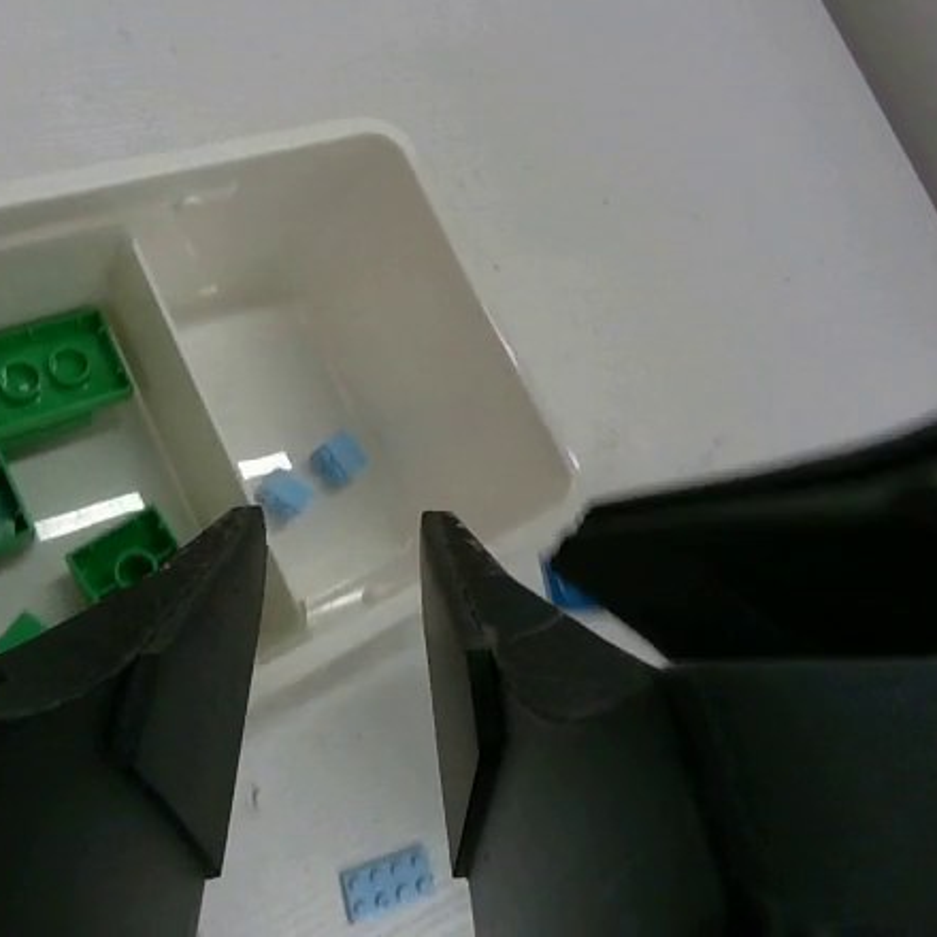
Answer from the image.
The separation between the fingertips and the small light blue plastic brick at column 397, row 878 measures 19.1 centimetres.
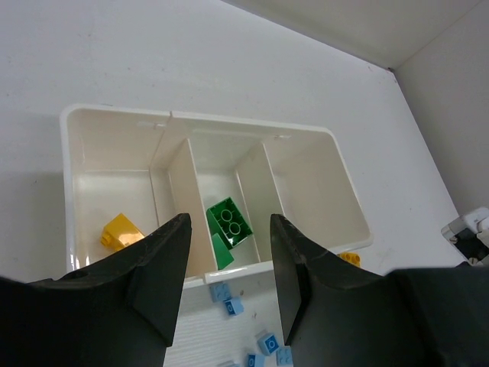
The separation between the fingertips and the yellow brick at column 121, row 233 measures 13.9 centimetres.
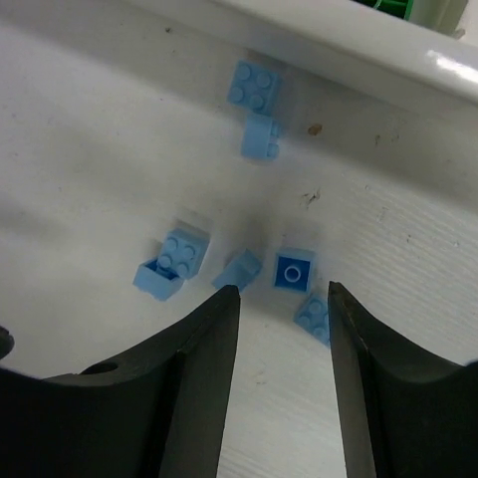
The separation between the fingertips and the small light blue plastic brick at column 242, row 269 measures 2.1 centimetres.
